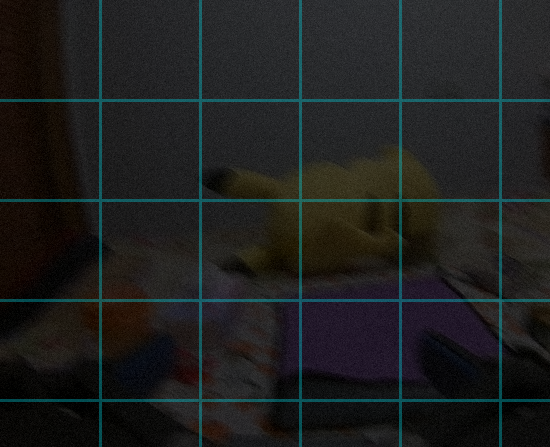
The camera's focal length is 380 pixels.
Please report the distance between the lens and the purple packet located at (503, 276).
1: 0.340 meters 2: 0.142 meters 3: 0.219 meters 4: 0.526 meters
4
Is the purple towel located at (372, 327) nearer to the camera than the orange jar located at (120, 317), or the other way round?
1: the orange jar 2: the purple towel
1
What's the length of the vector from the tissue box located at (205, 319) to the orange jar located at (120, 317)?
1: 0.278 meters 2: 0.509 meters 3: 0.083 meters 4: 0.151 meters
4
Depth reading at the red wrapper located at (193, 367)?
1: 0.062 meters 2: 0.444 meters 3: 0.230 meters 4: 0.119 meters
2
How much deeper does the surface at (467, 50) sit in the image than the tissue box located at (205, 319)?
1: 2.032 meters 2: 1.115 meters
2
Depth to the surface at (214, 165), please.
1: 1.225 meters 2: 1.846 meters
2
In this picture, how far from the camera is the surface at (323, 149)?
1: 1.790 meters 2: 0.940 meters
1
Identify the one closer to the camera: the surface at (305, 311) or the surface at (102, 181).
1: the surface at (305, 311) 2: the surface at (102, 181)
1
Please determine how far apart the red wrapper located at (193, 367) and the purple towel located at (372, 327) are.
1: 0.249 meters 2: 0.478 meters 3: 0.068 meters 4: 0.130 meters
1
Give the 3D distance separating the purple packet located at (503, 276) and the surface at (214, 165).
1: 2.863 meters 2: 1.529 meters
2
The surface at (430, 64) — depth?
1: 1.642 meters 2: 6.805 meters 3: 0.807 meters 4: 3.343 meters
1
